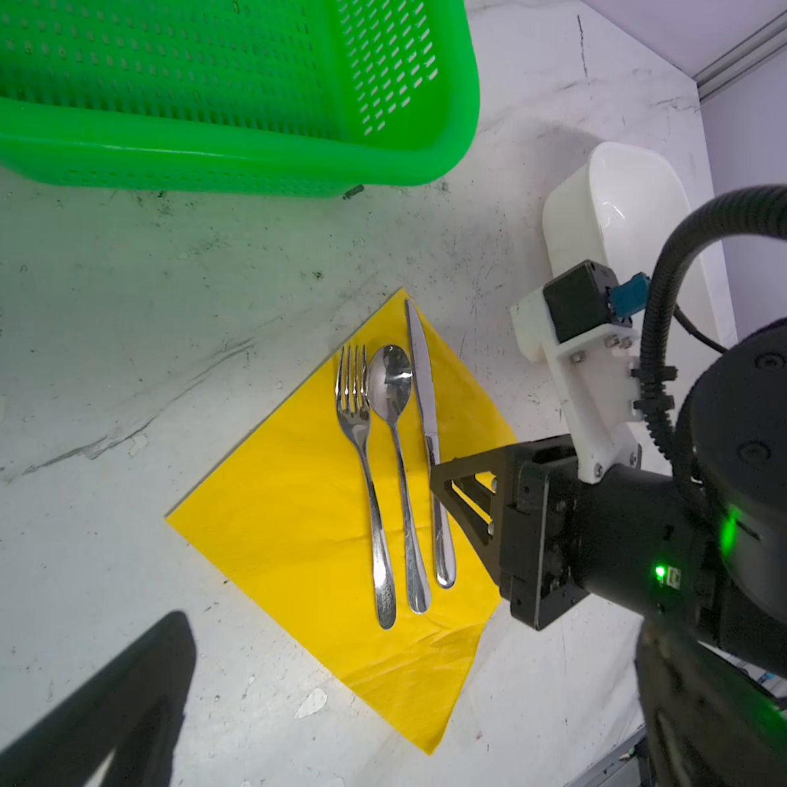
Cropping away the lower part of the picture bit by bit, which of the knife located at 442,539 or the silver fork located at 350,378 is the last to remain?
The silver fork.
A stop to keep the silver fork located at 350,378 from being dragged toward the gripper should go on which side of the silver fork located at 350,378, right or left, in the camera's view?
Right.
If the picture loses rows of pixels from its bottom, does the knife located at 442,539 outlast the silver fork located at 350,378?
No.
